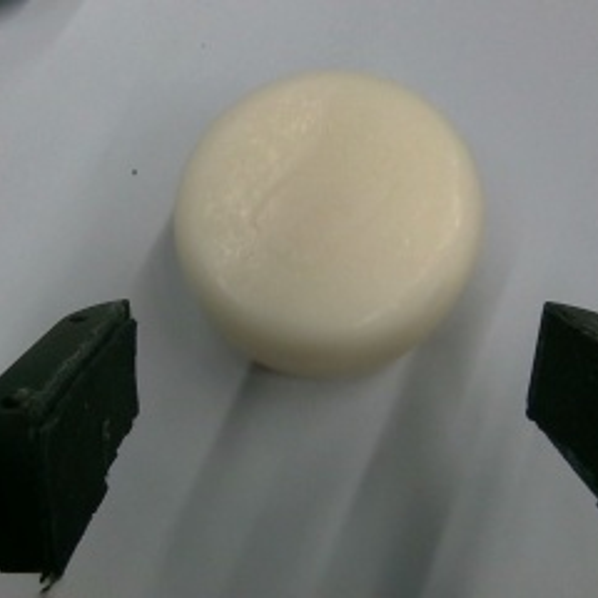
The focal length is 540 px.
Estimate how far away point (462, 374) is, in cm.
13.4
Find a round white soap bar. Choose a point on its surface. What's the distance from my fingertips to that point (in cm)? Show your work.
Where the fingertips would meet: pixel (332, 335), depth ≈ 11.4 cm
Round white soap bar: pixel (327, 223), depth ≈ 10.9 cm
Ahead = object depth - fingertip depth = 10.9 - 11.4 = -0.5 cm
Right of the fingertips ≈ -0.1 cm
Down from the fingertips ≈ -2.3 cm
Distance = √(ahead² + right² + down²) = √((-0.5)² + (-0.1)² + (-2.3)²) = 2.4 cm
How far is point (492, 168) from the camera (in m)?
0.149
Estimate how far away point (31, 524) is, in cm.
6.7
